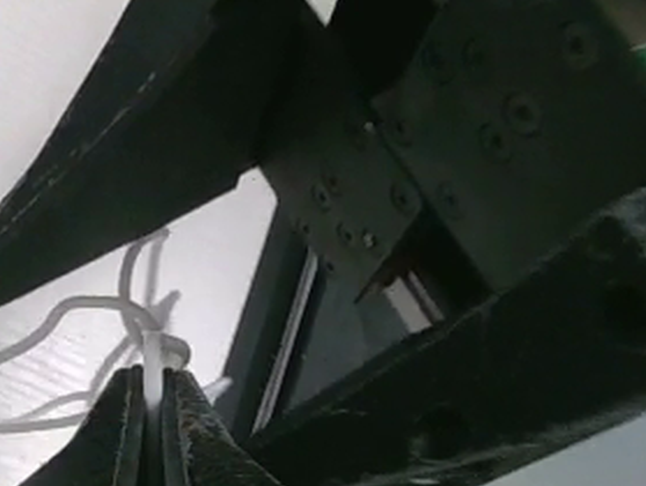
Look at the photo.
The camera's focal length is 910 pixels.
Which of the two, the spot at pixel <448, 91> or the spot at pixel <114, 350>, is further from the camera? The spot at pixel <114, 350> sits farther back.
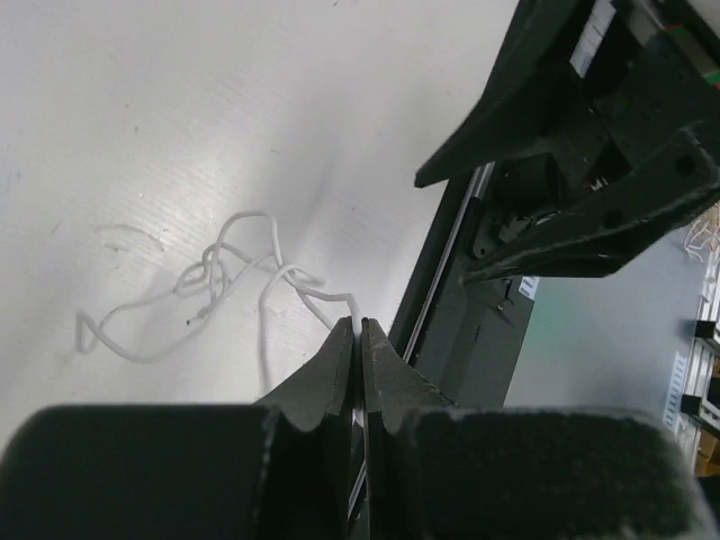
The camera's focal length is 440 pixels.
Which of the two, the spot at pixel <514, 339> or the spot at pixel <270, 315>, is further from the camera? The spot at pixel <514, 339> sits farther back.
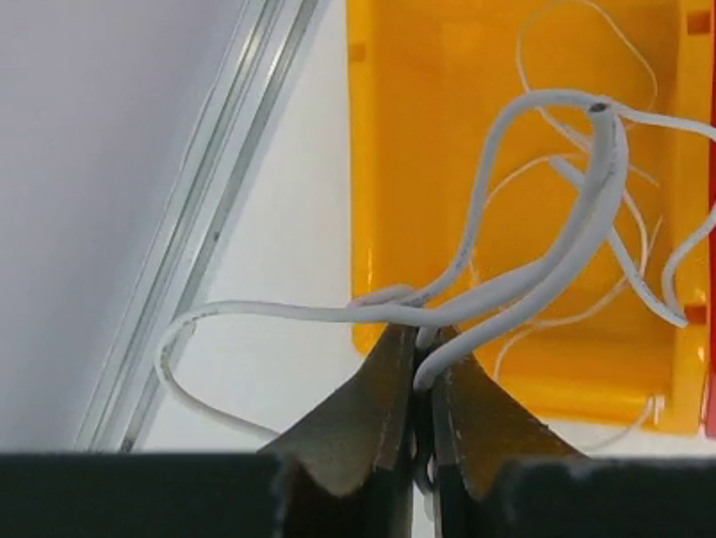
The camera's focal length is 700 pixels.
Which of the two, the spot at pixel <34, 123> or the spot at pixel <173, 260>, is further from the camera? The spot at pixel <173, 260> sits farther back.
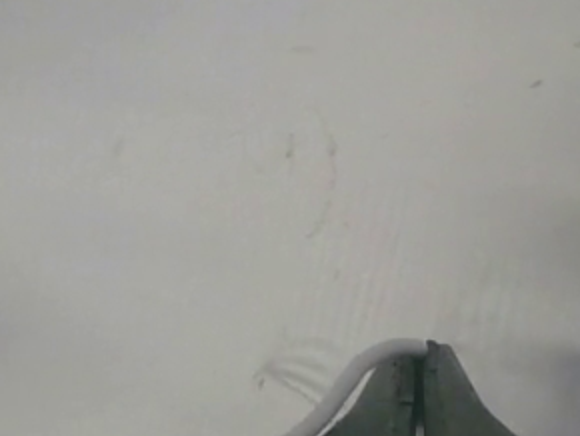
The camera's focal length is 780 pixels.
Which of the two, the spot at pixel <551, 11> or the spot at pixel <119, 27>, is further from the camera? The spot at pixel <119, 27> sits farther back.
